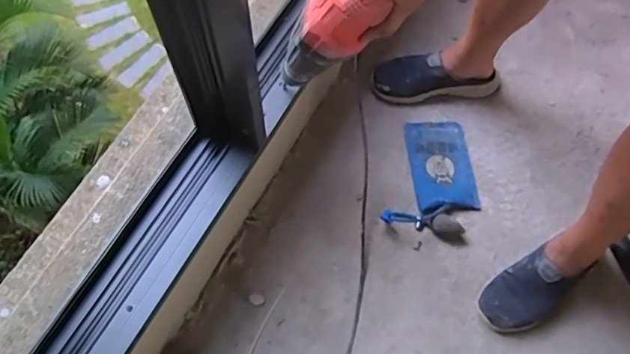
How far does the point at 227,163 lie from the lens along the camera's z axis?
83.5 cm

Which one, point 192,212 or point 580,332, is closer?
point 192,212

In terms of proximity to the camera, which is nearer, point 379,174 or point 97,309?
point 97,309

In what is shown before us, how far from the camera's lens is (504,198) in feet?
3.63

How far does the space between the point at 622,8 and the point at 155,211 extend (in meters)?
1.21

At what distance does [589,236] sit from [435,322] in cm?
30.9

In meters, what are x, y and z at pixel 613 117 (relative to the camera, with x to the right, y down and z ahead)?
(0.666, -0.132, 1.192)

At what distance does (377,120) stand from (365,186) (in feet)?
0.54

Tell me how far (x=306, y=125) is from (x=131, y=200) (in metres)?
0.43

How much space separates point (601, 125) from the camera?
118.2 cm

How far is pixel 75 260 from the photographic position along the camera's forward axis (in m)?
0.82

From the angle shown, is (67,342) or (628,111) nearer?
(67,342)

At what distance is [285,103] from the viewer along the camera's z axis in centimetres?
88.6

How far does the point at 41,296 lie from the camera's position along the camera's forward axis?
2.607 ft

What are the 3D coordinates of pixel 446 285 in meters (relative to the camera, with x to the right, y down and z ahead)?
(0.251, 0.208, 1.031)

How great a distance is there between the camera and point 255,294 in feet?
3.32

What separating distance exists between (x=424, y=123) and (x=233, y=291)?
53.0 centimetres

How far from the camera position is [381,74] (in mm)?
1172

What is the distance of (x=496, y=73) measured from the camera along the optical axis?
1.18 m

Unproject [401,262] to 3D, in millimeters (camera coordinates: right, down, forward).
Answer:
(167, 166, 1042)

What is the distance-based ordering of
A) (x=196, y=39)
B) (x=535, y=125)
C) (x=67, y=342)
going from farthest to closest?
(x=535, y=125)
(x=67, y=342)
(x=196, y=39)

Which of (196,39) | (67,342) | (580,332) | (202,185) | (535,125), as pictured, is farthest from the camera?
(535,125)

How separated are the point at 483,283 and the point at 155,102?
2.466 ft
